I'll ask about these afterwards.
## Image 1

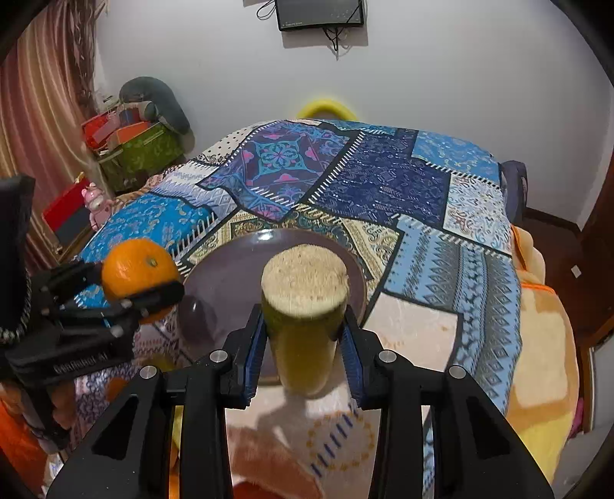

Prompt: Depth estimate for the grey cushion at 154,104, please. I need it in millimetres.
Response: 1030 mm.

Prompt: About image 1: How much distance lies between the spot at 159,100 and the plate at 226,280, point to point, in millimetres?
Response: 1452 mm.

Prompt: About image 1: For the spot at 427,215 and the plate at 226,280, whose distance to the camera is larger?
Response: The spot at 427,215.

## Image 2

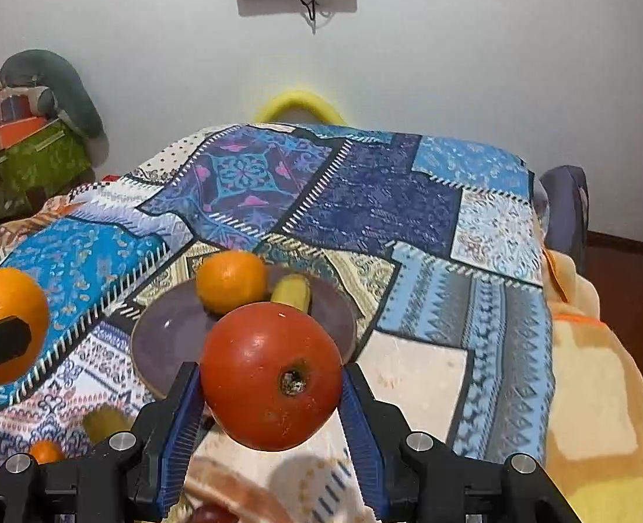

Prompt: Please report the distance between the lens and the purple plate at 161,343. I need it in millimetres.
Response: 288 mm.

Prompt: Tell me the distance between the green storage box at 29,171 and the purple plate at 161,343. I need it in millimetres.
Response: 1331 mm.

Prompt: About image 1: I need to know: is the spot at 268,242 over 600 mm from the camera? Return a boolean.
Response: False

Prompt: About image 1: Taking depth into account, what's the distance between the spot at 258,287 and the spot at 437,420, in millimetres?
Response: 218 mm.

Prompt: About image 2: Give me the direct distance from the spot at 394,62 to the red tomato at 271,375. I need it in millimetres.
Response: 1296 mm.

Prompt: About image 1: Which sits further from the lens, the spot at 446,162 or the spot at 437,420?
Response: The spot at 446,162.

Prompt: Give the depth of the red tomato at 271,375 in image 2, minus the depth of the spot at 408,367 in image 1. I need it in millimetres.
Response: 28 mm.

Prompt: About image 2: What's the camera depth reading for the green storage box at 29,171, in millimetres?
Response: 1050 mm.

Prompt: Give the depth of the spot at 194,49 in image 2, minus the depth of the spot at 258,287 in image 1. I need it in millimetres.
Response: 889 mm.

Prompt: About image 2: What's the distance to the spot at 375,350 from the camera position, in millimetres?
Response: 301 mm.

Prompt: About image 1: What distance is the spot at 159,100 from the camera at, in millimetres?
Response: 1025 mm.

